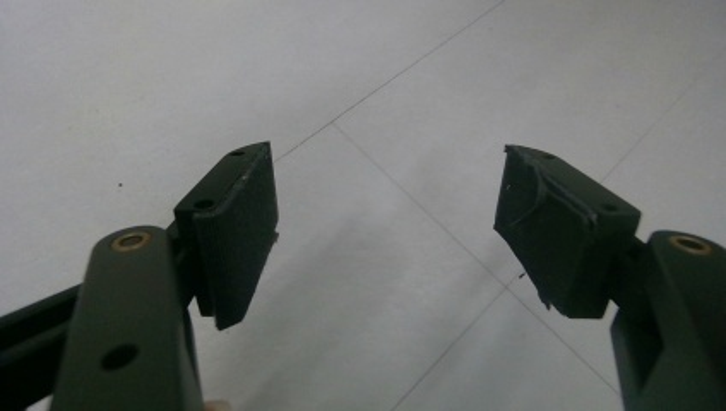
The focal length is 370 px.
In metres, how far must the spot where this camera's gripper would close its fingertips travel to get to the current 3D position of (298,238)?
0.04

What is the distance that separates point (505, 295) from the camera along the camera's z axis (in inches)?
5.07

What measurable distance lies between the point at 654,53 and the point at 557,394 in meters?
0.17

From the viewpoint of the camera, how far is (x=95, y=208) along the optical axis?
137 mm

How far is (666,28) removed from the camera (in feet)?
0.60

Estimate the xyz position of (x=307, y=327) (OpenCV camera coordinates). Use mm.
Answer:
(-18, 40, 122)

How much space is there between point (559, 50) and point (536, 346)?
13.9cm

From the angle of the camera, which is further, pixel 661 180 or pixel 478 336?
pixel 661 180

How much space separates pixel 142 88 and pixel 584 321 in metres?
0.20

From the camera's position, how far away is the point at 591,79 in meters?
0.17

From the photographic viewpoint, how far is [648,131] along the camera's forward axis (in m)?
0.16

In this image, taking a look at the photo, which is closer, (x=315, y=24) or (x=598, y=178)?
(x=598, y=178)

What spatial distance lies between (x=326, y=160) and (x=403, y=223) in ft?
0.13

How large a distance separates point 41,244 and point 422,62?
168 millimetres

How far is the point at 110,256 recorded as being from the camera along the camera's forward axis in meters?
0.07

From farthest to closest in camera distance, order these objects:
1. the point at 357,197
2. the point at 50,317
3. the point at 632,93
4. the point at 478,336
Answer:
the point at 632,93, the point at 357,197, the point at 478,336, the point at 50,317

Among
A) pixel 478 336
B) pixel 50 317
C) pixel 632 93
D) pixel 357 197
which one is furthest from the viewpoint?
pixel 632 93

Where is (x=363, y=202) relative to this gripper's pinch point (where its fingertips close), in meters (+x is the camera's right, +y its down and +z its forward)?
(-0.004, 0.004, 0.034)

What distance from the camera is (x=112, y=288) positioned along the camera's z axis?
62 mm

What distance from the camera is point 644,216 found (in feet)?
0.47

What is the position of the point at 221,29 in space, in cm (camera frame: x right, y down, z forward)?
(-6.8, -8.5, 17.8)

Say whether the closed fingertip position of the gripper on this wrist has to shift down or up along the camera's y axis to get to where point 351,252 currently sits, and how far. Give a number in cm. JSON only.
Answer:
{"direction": "down", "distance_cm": 2.1}

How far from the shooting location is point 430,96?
0.17 meters

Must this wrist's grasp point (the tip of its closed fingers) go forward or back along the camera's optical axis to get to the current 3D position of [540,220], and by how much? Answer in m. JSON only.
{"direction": "back", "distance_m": 0.018}

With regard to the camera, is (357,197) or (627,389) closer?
(627,389)

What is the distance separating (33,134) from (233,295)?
0.13 metres

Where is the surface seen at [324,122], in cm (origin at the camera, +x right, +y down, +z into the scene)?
(-1.6, -3.5, 15.7)
